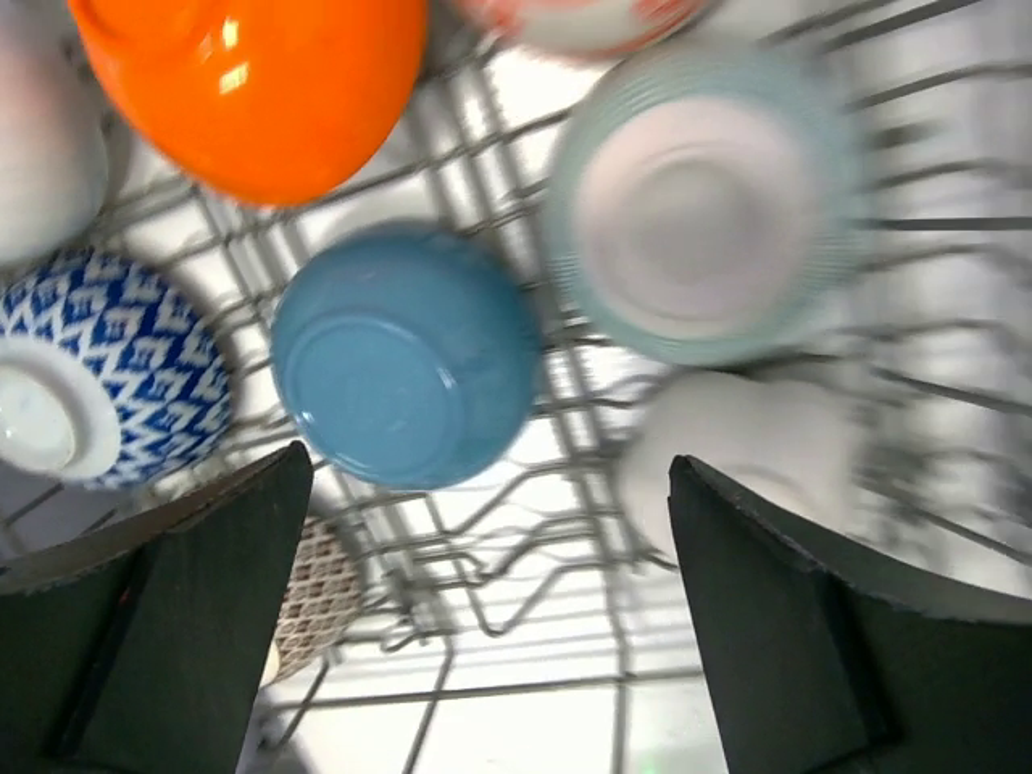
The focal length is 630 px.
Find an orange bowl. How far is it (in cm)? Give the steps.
Pixel: (270, 97)
Edges: (115, 102), (405, 102)
Size in the image = 405 − 115 = 290 px
Actual size ≈ 8.9 cm
Depth = focal length × actual size ÷ size in the image = 630 × 8.9 ÷ 290 = 19.3 cm
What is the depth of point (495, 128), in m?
0.241
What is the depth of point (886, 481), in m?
0.269
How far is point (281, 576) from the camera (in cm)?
13.4
